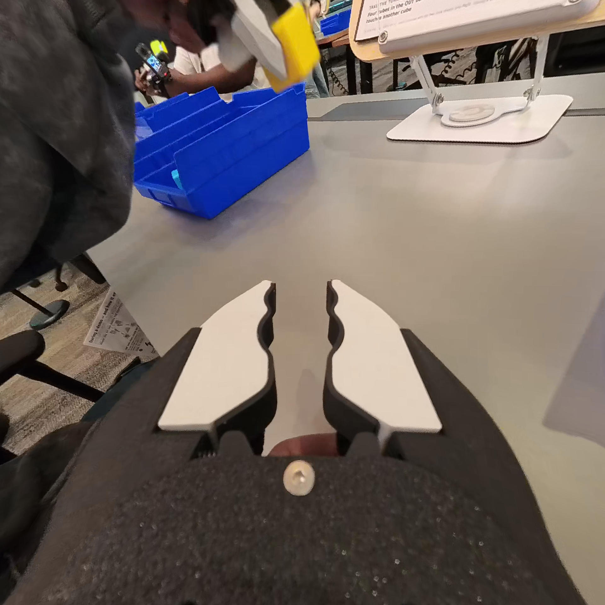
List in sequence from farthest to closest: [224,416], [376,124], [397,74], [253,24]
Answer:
[397,74] > [376,124] > [253,24] > [224,416]

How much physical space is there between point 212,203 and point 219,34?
199 millimetres

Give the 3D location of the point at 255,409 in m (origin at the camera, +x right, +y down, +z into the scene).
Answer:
(-0.013, 0.029, 0.069)

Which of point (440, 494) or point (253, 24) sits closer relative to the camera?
point (440, 494)

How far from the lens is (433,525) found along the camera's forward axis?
0.043 meters

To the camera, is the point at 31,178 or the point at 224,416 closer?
the point at 224,416

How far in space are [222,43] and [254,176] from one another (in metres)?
0.203

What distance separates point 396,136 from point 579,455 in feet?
1.565

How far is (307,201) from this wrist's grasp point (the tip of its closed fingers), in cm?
26.9

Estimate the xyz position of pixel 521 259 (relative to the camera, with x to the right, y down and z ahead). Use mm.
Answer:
(187, -37, 217)

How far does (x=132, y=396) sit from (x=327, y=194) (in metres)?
0.367

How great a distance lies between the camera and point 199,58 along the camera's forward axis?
3.698 ft

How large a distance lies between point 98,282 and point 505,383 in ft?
7.375

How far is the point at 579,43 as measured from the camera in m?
1.101

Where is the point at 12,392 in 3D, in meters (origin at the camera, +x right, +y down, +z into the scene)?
(-1.498, 0.463, 1.312)

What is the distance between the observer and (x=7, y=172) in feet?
0.713

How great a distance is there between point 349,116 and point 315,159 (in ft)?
0.727

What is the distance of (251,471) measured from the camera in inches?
1.97

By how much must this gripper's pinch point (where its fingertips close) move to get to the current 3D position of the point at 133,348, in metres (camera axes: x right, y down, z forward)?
(-0.461, 0.137, 0.550)

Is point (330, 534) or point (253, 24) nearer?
point (330, 534)

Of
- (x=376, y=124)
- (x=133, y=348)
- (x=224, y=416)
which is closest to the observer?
(x=224, y=416)

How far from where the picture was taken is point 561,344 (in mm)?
166

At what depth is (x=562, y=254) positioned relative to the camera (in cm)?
20.9

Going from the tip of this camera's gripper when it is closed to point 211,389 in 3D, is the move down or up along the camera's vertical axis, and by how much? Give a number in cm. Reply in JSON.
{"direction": "down", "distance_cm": 3.4}

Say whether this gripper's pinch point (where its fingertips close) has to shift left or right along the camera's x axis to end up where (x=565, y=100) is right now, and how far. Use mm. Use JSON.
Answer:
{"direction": "right", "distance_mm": 385}

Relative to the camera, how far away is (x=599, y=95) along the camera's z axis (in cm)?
36.5

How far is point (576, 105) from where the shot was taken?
36.4 centimetres
